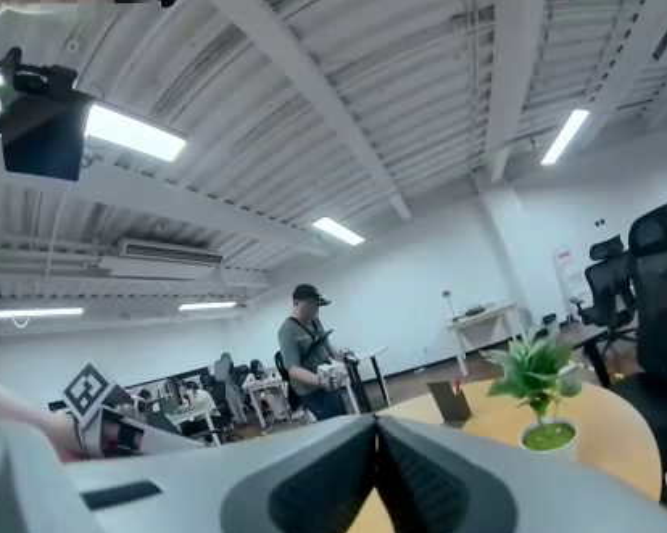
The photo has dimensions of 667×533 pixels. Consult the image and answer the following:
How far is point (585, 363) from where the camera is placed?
1.481 metres

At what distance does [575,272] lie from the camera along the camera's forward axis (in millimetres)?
2651

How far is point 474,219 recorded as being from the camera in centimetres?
376.4

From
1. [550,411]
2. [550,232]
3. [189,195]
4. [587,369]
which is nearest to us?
[550,411]

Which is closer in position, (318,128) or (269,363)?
(318,128)

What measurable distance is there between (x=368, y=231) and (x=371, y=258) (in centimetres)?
53.4

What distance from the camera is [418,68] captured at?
1.794m

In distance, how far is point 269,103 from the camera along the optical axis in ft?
6.060

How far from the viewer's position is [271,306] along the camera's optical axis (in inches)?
214.76

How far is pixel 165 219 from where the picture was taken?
2753 mm

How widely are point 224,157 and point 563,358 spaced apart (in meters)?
2.706

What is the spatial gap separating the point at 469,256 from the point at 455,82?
8.862ft

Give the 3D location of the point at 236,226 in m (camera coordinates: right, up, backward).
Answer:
(-1.193, 0.499, -2.956)

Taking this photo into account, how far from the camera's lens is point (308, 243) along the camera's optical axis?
13.928ft

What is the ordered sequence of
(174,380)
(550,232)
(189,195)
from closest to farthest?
(189,195)
(550,232)
(174,380)

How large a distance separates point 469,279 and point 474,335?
3.200ft

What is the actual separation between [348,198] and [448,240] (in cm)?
186.7

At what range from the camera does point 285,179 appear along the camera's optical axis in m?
2.856

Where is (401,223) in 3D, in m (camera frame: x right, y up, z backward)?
(1.236, 0.816, -4.330)

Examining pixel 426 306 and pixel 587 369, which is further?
pixel 426 306

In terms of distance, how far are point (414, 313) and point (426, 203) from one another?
2002 millimetres

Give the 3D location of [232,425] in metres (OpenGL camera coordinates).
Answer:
(-2.057, -3.013, -4.076)

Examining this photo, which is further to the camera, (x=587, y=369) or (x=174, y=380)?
(x=174, y=380)
